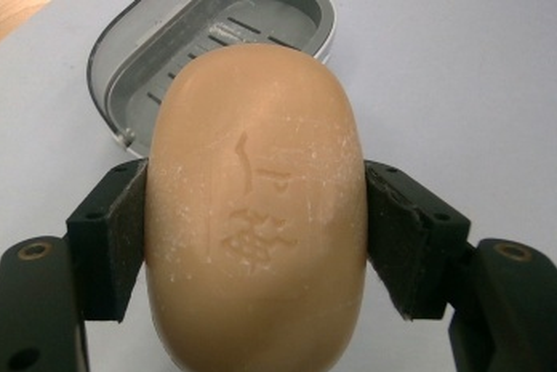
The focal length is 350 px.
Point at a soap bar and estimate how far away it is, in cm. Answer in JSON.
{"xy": [256, 204], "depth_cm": 7.3}
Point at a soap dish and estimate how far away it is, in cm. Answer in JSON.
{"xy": [164, 31], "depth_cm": 19.2}
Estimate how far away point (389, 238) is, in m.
0.082
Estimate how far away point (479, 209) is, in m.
0.195
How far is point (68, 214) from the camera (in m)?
0.205
